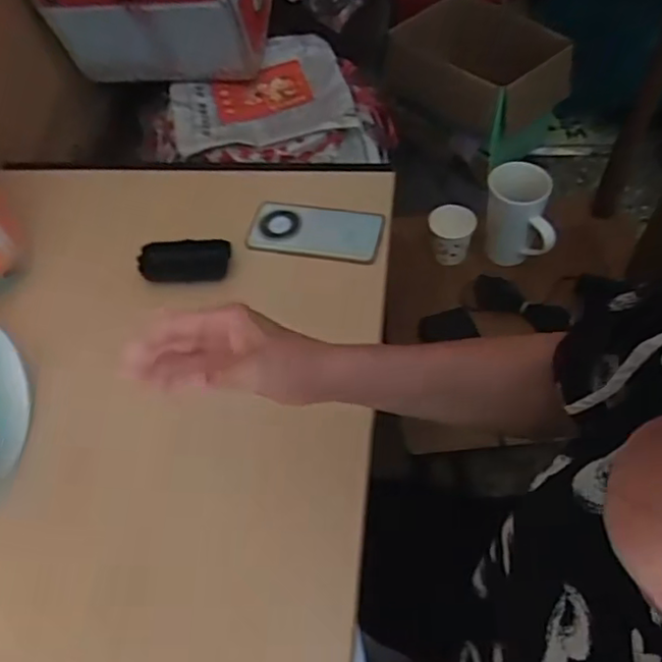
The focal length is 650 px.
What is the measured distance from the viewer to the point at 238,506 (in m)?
0.563

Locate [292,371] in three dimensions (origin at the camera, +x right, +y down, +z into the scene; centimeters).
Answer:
(-2.8, 3.0, 47.7)

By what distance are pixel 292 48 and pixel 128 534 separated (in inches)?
49.37

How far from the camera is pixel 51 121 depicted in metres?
1.313

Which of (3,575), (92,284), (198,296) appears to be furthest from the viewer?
(92,284)

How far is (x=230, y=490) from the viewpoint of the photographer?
562 mm

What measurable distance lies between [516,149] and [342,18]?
66.2 cm

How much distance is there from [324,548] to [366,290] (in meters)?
0.340

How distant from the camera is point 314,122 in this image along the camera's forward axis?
4.049 ft

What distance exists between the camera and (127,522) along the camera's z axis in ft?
1.744

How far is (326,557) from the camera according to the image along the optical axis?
0.571m

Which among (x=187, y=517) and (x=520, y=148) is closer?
(x=187, y=517)

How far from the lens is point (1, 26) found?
1150 millimetres

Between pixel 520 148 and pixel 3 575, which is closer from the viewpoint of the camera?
pixel 3 575

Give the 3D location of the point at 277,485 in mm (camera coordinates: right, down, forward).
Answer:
(-47, 136, 573)

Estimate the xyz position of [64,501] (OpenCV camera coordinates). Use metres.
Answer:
(-0.213, 0.136, 0.519)

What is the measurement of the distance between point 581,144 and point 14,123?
168.4 cm

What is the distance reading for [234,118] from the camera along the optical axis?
4.381 ft

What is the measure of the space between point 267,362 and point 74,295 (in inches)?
21.20

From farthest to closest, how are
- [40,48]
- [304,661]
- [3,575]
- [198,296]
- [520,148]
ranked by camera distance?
[520,148] > [40,48] > [198,296] > [304,661] > [3,575]

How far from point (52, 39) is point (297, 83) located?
479 mm

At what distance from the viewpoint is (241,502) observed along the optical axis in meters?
0.564

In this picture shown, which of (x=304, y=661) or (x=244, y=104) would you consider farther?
(x=244, y=104)
